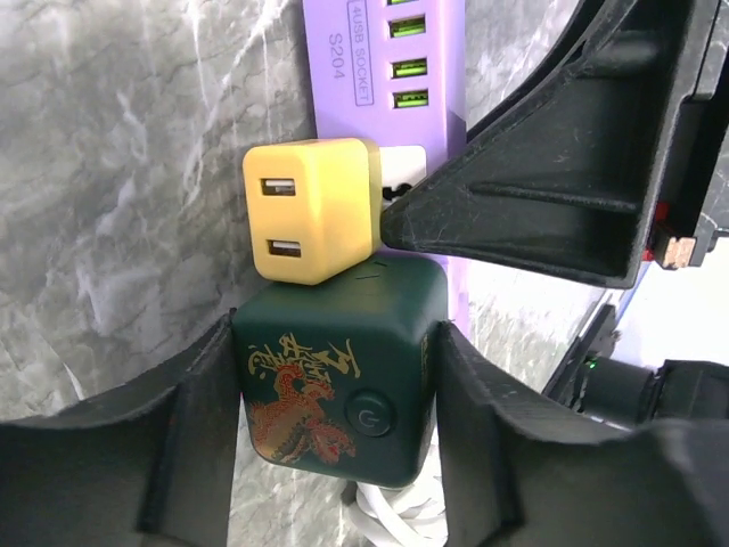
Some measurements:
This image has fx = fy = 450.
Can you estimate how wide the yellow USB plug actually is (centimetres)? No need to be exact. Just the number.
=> 5
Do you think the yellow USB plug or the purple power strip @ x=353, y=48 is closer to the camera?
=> yellow USB plug
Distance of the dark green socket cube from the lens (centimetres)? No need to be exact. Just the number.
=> 12
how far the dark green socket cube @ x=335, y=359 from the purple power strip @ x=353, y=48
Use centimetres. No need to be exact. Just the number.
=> 10
